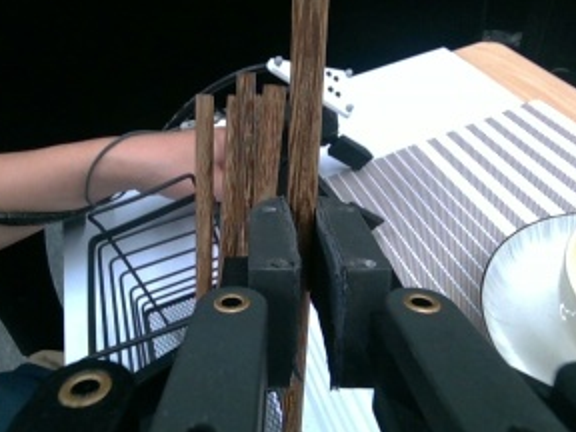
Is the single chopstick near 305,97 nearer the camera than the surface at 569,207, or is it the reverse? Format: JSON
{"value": "single chopstick near 305,97"}
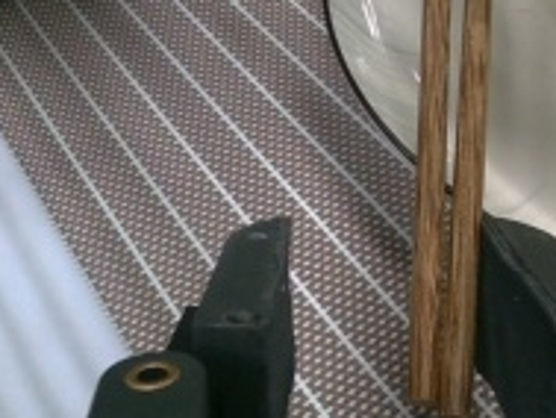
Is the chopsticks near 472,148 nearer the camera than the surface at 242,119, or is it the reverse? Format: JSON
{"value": "chopsticks near 472,148"}
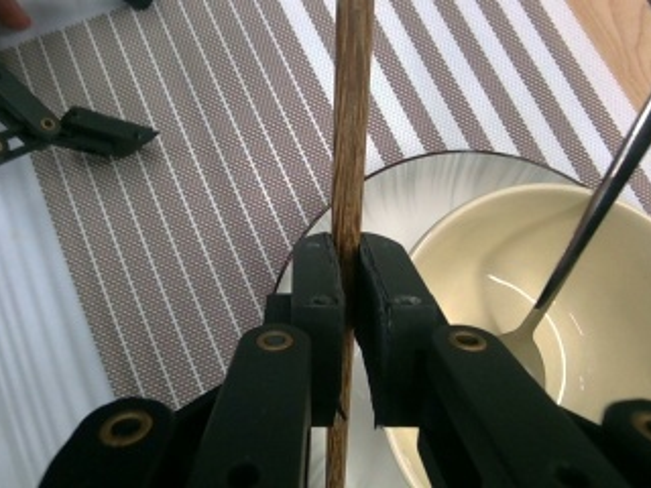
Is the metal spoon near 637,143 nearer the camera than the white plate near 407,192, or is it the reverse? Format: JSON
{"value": "metal spoon"}
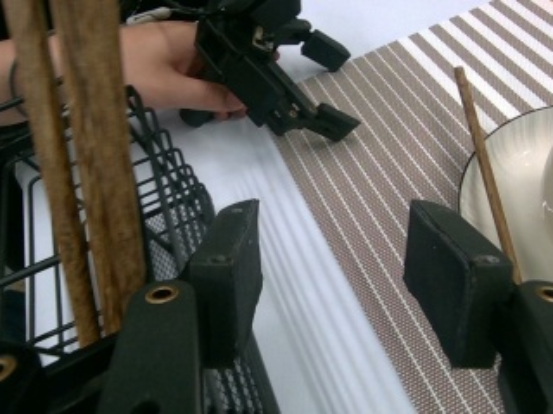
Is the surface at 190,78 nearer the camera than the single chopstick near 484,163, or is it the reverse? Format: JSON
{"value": "single chopstick near 484,163"}
